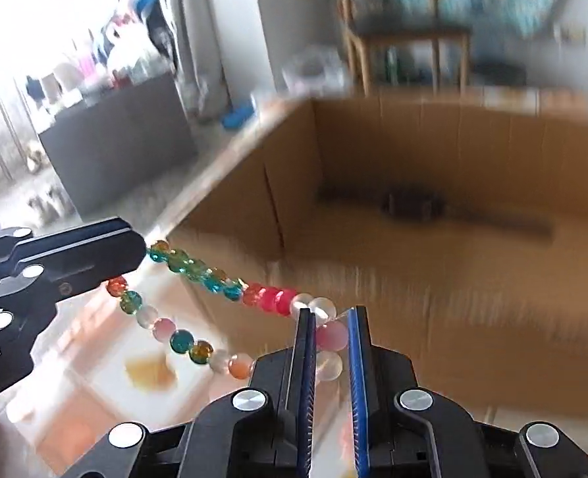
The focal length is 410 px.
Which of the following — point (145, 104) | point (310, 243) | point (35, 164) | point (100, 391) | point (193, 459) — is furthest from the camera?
point (35, 164)

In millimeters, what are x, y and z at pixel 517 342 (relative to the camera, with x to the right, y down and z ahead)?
(98, 48, 158)

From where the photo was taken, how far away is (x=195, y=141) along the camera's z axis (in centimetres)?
168.7

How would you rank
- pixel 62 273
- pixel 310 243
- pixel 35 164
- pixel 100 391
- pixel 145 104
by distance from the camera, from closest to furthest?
pixel 62 273, pixel 100 391, pixel 310 243, pixel 145 104, pixel 35 164

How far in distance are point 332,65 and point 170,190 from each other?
868mm

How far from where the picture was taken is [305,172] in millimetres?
384

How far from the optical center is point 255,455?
72mm

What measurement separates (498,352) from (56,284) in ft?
0.623

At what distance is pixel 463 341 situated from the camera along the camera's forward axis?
17.4cm

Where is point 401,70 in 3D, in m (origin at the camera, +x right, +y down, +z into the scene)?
(0.488, -0.789, 1.732)

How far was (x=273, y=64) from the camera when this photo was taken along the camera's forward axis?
1.616m

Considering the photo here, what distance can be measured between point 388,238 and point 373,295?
161mm

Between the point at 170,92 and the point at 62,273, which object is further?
the point at 170,92

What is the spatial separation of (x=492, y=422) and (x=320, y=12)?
1994 millimetres

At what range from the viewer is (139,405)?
265mm

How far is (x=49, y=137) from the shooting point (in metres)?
1.190

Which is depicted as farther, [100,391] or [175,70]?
[175,70]

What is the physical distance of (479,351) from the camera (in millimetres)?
174

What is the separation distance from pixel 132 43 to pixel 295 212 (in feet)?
4.596

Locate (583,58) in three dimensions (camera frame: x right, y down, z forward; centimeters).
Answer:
(126.5, -80.5, 133.5)

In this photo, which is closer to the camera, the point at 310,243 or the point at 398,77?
the point at 310,243

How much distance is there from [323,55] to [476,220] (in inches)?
60.01

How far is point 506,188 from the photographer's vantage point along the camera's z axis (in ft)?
1.074
